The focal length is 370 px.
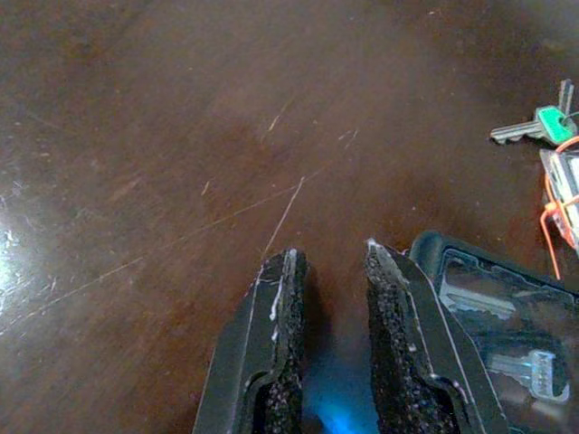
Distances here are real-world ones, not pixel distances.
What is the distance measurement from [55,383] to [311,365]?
0.239 feet

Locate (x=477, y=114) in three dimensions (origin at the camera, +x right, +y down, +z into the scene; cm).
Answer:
(9.2, -4.9, 18.3)

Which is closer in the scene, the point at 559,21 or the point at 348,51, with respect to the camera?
the point at 348,51

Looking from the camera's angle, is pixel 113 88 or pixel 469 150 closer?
pixel 113 88

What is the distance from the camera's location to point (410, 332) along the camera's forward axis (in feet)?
0.231

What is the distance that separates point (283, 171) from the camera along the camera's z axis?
139 mm

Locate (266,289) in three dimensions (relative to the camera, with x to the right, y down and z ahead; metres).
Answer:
(-0.006, 0.017, 0.083)

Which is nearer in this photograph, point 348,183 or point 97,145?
point 97,145

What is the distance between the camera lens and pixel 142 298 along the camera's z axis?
0.366ft

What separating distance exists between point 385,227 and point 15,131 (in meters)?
0.131

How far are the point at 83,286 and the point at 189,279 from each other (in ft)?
0.099

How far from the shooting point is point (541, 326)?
148 millimetres

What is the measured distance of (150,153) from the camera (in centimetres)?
12.6

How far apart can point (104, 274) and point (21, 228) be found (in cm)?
2.7

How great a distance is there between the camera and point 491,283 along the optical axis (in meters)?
0.146

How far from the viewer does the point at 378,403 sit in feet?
0.274

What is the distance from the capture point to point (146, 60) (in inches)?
5.34

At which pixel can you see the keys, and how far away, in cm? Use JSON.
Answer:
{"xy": [542, 127], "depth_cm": 18.9}
